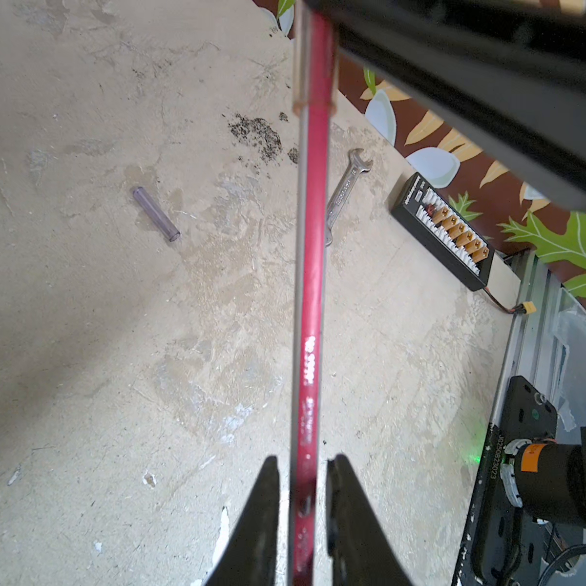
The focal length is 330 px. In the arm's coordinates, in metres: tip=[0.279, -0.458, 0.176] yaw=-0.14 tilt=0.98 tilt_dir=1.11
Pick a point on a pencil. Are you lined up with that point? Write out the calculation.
Pencil: pixel (308, 283)
Where the gripper would land, going straight down: (209, 463)
Offset right in the image: about -0.019 m, after correcting for the viewing angle (in raw pixels, the point is right of the landing spot)
Offset up in the image: about 0.036 m
Image right, in the arm's axes = (cos(yaw), sin(yaw)) = (cos(-0.14), sin(-0.14)) = (0.990, -0.140)
Image up, in the arm's axes = (-sin(yaw), cos(yaw)) = (0.140, 0.990)
Move = offset right * image right + offset up * image up = -0.019 * (0.990, -0.140) + 0.036 * (0.140, 0.990) = (-0.014, 0.038) m
Target = tip + move = (0.279, -0.458) + (-0.014, 0.038) = (0.265, -0.420) m
Length of the move = sqrt((-0.014)^2 + 0.038^2) = 0.040 m
Lined up (within 0.02 m)? 0.040 >= 0.02, so no
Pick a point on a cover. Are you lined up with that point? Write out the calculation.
Cover: pixel (312, 56)
Where the gripper would land, going straight down: (209, 463)
Offset right in the image: about -0.025 m, after correcting for the viewing angle (in raw pixels, the point is right of the landing spot)
Offset up in the image: about 0.076 m
Image right, in the arm's axes = (cos(yaw), sin(yaw)) = (cos(-0.14), sin(-0.14)) = (0.990, -0.140)
Image up, in the arm's axes = (-sin(yaw), cos(yaw)) = (0.140, 0.990)
Move = offset right * image right + offset up * image up = -0.025 * (0.990, -0.140) + 0.076 * (0.140, 0.990) = (-0.014, 0.079) m
Target = tip + move = (0.279, -0.458) + (-0.014, 0.079) = (0.265, -0.379) m
Length of the move = sqrt((-0.014)^2 + 0.079^2) = 0.080 m
Lined up (within 0.02 m)? 0.080 >= 0.02, so no
